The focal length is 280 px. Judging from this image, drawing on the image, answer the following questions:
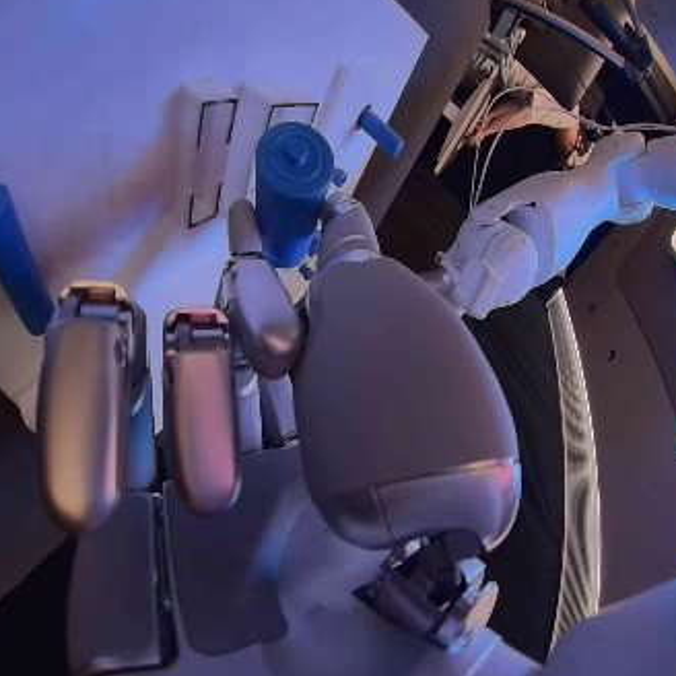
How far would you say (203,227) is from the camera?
143 mm

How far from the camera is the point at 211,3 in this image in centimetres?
6.1

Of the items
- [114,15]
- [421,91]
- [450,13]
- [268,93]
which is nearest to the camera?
[114,15]

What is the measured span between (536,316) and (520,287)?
8.748ft

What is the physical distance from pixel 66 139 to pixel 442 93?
57.8cm

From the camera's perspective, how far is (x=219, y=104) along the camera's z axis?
85mm

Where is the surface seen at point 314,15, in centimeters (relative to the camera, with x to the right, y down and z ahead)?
(-0.8, -13.1, 10.1)

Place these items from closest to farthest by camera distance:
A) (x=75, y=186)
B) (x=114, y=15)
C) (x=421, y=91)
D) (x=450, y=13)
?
(x=114, y=15) < (x=75, y=186) < (x=450, y=13) < (x=421, y=91)

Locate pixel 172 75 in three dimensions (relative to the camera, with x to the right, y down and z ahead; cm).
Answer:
(-6.0, -7.6, 7.0)

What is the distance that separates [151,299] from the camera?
0.14m

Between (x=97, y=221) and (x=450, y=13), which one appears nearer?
(x=97, y=221)

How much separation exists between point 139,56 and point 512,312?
2432mm

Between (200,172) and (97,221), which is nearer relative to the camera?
(97,221)

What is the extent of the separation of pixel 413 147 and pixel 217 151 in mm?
518

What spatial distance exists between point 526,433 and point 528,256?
159.0 centimetres

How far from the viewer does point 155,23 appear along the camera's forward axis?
0.05 metres

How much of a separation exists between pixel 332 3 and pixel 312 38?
2.1 centimetres

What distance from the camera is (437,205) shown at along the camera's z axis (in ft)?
6.54

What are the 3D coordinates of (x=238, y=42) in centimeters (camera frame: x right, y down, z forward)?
(-4.0, -9.8, 8.2)

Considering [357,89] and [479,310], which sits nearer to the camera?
[357,89]

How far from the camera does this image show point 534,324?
2.23 meters

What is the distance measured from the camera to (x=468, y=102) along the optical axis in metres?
1.22

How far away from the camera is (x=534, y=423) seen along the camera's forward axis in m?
1.57
